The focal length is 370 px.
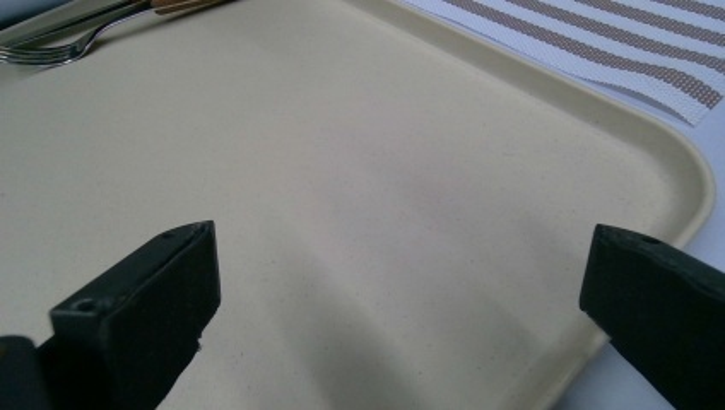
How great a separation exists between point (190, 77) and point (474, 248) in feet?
0.62

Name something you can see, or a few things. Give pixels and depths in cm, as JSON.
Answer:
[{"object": "beige tray", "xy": [385, 128], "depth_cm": 17.4}, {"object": "fork", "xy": [74, 52], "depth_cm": 25.0}]

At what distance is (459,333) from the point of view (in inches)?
4.70

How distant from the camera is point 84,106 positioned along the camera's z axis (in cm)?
21.7

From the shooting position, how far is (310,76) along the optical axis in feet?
0.67

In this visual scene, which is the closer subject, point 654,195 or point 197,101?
point 654,195

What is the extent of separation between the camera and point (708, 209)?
0.12 m

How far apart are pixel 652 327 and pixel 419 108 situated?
0.432ft

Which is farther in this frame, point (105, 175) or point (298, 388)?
point (105, 175)

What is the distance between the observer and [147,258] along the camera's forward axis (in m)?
0.07

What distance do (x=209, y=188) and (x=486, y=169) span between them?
122 millimetres

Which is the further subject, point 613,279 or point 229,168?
point 229,168

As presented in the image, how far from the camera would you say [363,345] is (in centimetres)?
12.2

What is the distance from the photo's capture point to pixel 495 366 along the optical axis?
11.3 cm

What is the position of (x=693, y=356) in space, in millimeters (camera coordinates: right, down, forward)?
(56, 26, 62)

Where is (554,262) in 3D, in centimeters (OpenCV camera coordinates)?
(6.7, 2.0, 12.8)

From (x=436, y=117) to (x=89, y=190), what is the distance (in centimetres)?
17.0

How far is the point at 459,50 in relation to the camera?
192mm
